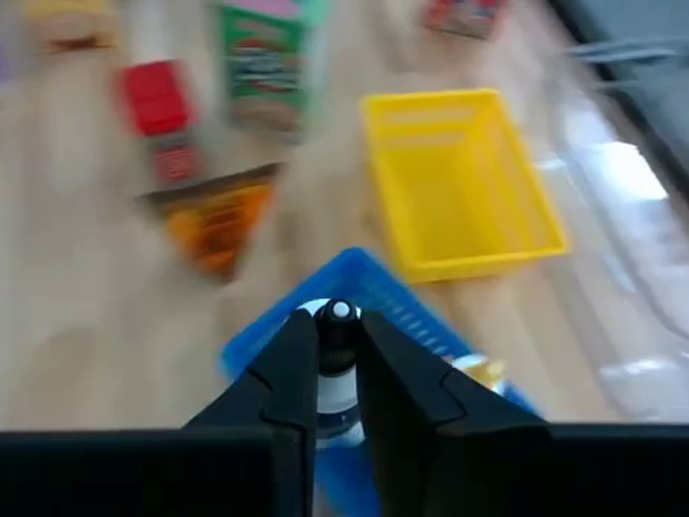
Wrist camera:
| distance from the pale cap near (336, 389) to the spot at pixel (559, 160) | 0.390 meters |
| distance to the spot at pixel (682, 352) minus distance to the pale cap near (336, 389) | 0.242 meters |
| real distance the spot at pixel (73, 187) to the spot at pixel (171, 108) | 0.125 meters |
| nearest pick (the spot at pixel (98, 49), the spot at pixel (155, 252)) | the spot at pixel (155, 252) |
| depth to the spot at pixel (559, 160) | 0.434 meters |
